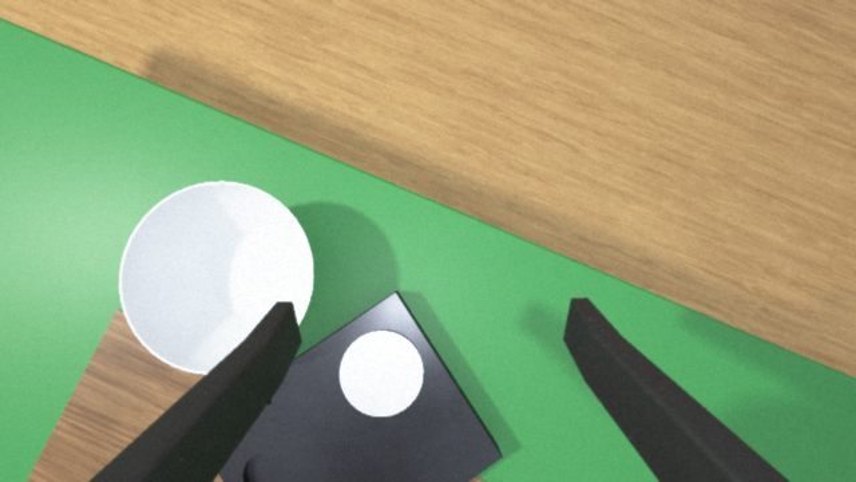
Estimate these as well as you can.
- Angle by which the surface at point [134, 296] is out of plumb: 18°
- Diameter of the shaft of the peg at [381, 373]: 1.9 inches
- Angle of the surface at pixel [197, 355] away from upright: 25°
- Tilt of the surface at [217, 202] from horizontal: 61°
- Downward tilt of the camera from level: 85°
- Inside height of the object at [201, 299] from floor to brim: 1.5 inches
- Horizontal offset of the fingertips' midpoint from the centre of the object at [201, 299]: 4.3 inches
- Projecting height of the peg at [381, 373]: 0.3 inches
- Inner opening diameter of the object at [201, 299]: 3.8 inches
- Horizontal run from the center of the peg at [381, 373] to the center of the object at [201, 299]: 3.9 inches
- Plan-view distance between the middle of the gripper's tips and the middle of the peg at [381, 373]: 1.9 inches
